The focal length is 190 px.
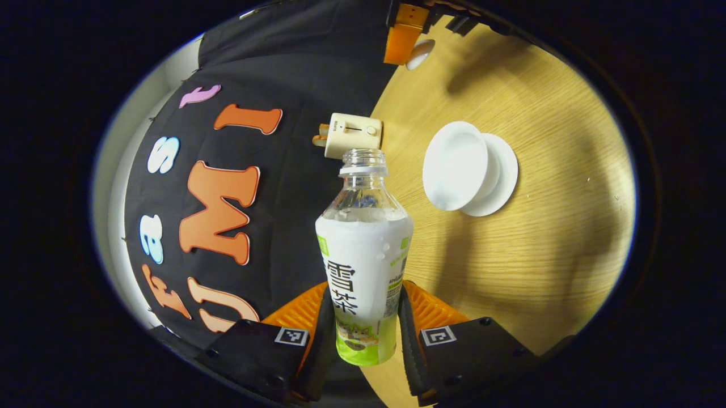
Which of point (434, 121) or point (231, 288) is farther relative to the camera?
point (231, 288)

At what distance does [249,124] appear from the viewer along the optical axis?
0.552 m

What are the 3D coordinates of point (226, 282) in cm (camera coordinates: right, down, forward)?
(-49.6, 31.4, 46.8)

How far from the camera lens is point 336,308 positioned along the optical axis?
3.93 inches

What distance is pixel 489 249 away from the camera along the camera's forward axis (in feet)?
0.426

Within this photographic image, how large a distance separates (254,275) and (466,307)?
0.638 meters

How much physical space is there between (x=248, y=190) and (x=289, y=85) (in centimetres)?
53.0

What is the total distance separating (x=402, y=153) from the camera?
1.217 feet

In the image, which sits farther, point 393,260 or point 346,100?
point 346,100

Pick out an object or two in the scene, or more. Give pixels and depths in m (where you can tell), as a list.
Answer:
- white teacup lid (419,54)
- toaster (346,135): 0.511 m
- water bottle (364,267)

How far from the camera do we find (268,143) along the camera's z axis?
0.593 metres

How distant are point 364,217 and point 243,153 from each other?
70.6 cm

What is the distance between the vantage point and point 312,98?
614 millimetres

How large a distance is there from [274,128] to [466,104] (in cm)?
66.8

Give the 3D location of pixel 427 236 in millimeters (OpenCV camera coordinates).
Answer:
(92, 48, 241)

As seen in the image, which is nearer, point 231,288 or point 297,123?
point 231,288

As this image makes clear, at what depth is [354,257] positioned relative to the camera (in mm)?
81

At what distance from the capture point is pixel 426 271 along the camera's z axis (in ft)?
0.735
